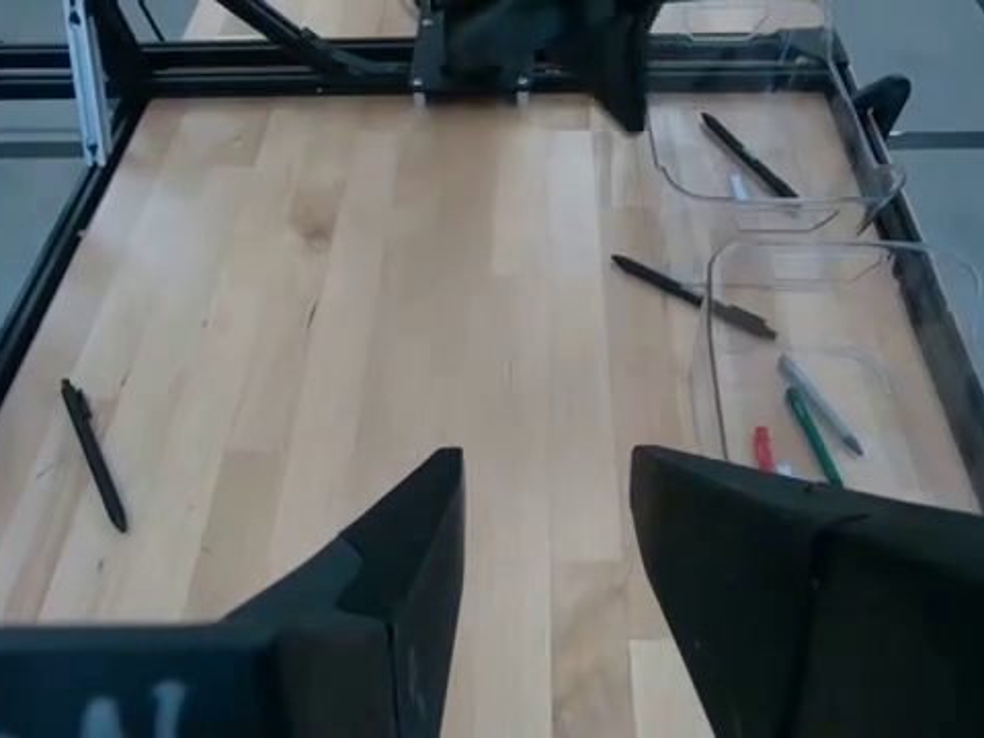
> does the tool need to go right to center on the green pencil
yep
> In gripper-forward terms, how far away is the green pencil from the tips? [millimeters] Roughly is fine. Number only.
356
